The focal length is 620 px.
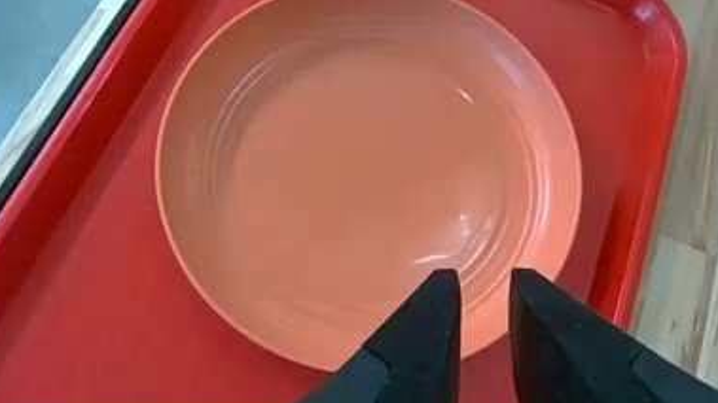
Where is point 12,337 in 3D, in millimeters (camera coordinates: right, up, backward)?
(-186, -74, -357)

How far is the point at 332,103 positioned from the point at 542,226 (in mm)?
158

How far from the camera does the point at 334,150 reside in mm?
398

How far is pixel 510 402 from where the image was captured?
14.13 inches

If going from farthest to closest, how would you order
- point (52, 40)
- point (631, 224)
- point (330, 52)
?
point (52, 40) > point (330, 52) > point (631, 224)

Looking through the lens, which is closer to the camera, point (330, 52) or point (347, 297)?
point (347, 297)

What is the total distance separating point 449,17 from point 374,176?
0.121m

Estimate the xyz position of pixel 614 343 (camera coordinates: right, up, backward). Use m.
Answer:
(0.032, -0.018, -0.073)

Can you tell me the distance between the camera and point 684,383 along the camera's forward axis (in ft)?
0.206

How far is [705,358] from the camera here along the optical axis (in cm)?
37.7

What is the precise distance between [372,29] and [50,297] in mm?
255

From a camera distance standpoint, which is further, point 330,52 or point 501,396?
point 330,52

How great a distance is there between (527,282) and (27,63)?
146.0cm

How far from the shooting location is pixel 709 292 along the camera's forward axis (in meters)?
0.391

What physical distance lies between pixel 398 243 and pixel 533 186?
0.095 metres

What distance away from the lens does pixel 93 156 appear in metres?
0.389

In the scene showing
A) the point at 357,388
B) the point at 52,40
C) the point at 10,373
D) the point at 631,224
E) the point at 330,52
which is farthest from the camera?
the point at 52,40

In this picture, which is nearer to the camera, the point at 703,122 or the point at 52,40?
the point at 703,122

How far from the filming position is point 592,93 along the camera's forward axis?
1.418ft

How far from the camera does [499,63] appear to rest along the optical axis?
0.405m

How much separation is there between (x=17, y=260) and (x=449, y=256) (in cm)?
24.4

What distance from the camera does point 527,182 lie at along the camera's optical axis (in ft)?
1.287

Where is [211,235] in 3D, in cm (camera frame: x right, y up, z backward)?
(-8.4, -1.9, -36.7)
